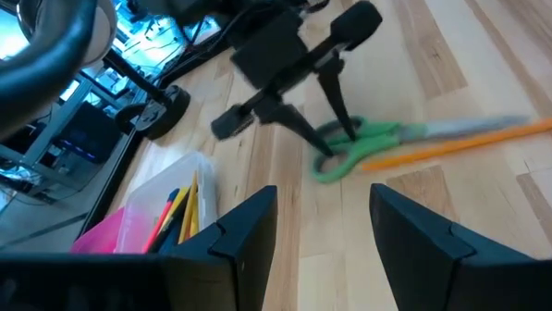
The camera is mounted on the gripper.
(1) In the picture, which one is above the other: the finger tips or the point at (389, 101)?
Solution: The point at (389, 101).
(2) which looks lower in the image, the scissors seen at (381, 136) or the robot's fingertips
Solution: The robot's fingertips.
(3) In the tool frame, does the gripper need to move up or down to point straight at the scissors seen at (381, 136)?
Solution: Down.
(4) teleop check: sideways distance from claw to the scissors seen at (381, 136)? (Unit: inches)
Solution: 2.7 in right.
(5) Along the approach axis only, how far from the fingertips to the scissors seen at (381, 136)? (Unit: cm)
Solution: 17.7 cm.
